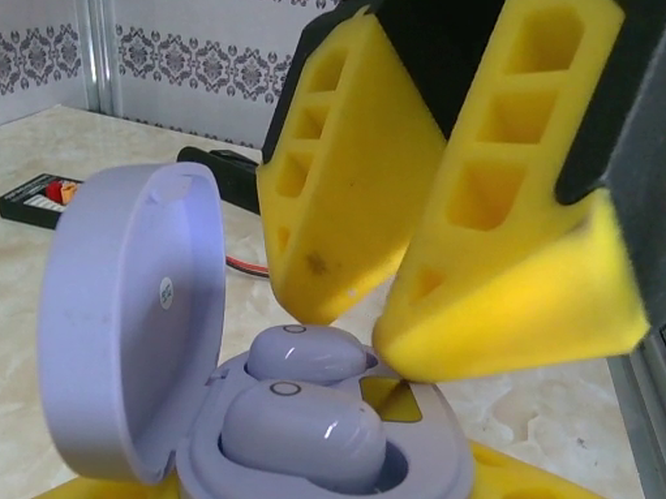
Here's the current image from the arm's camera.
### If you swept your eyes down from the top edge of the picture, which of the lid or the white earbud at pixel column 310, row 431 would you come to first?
the lid

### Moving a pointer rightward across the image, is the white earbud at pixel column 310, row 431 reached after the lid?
yes

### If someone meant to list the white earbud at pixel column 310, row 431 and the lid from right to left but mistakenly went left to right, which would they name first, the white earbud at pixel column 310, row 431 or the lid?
the lid

